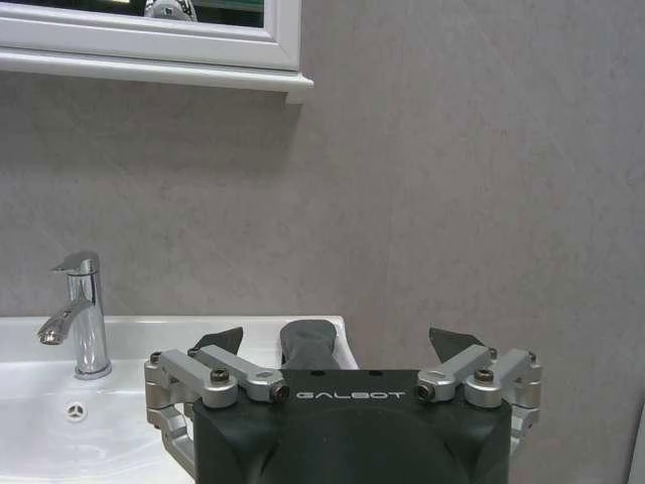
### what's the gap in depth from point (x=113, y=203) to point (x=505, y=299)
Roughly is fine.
Roughly 5 inches

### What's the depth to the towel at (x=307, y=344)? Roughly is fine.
Roughly 24 inches

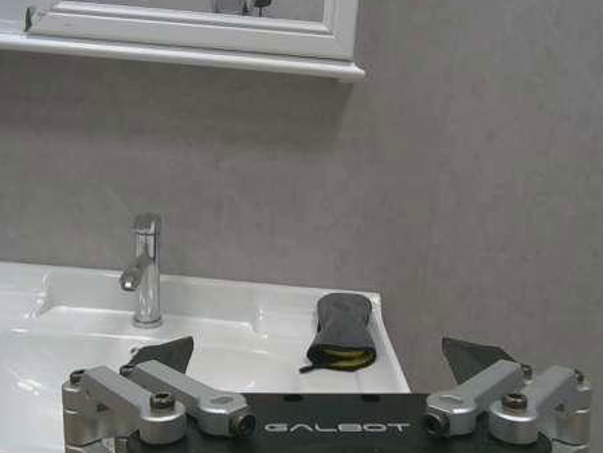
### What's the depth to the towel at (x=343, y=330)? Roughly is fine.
Roughly 32 inches

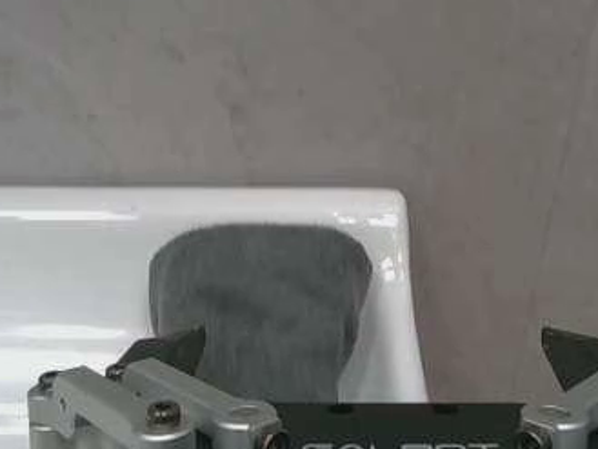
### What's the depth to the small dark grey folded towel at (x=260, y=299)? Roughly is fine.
Roughly 11 inches

